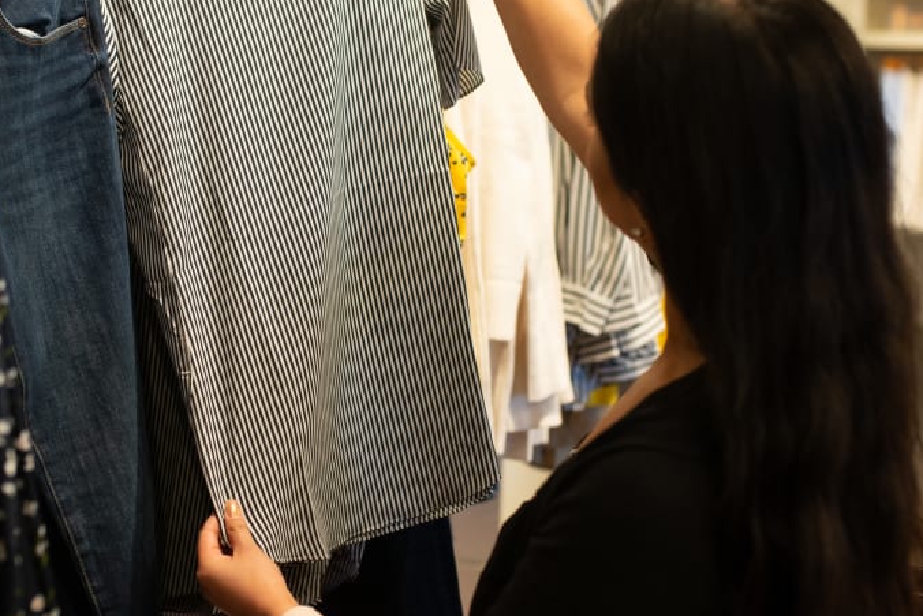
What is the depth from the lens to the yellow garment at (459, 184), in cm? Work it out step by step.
Edge pixels: (450, 129), (464, 242)
Physical size across the line of sight ≈ 14.3 cm
Size in the image = √((464 − 450)² + (242 − 129)²) = 114 px
Focal length ≈ 1240 px
Distance = focal length × physical size / size in the image = 1240 × 14.3 / 114 = 155.5 cm
